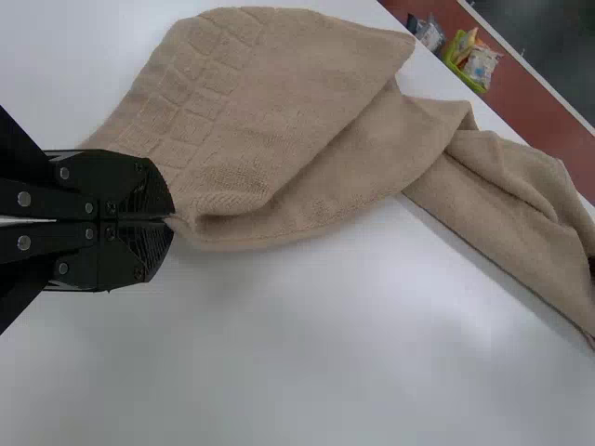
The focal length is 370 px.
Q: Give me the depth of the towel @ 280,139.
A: 296 millimetres
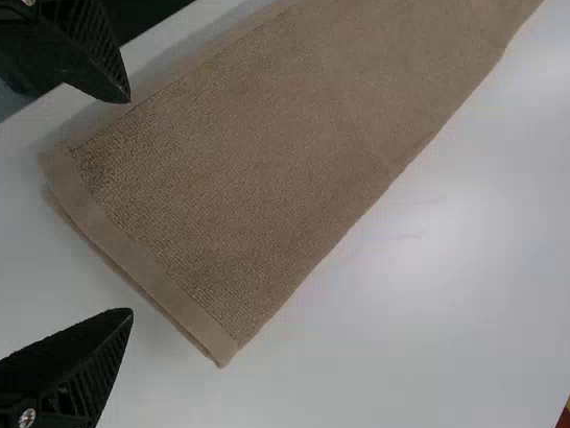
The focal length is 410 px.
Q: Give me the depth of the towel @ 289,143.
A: 304 millimetres
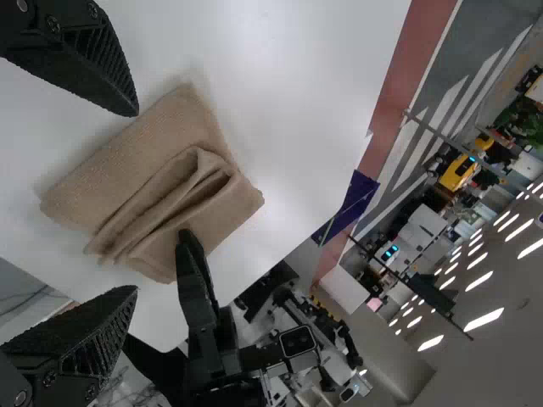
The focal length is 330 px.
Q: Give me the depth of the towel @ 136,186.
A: 342 millimetres
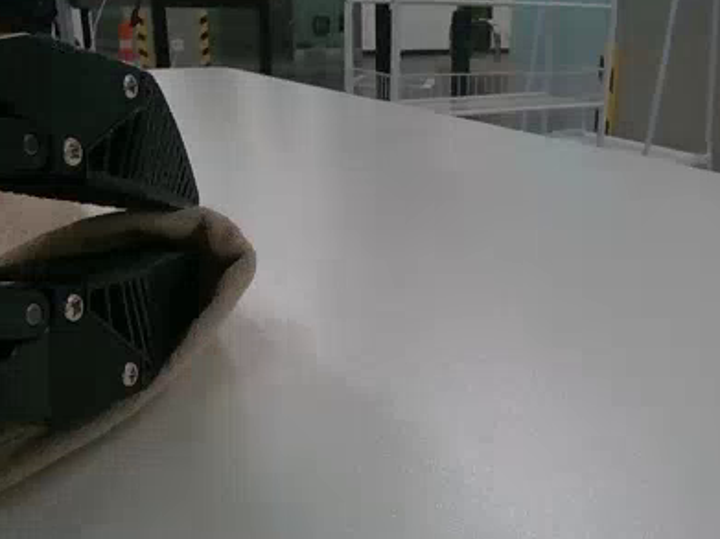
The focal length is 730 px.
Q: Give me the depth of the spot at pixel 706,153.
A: 2110 millimetres
